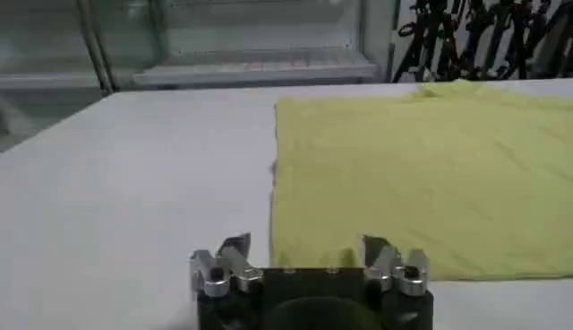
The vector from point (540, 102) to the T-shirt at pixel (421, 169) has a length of 13.9 in.
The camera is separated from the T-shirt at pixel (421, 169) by 13.3 in.
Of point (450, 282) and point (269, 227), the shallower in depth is point (450, 282).
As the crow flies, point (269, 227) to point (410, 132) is 10.7 in.
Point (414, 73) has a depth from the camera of 52.1 in.
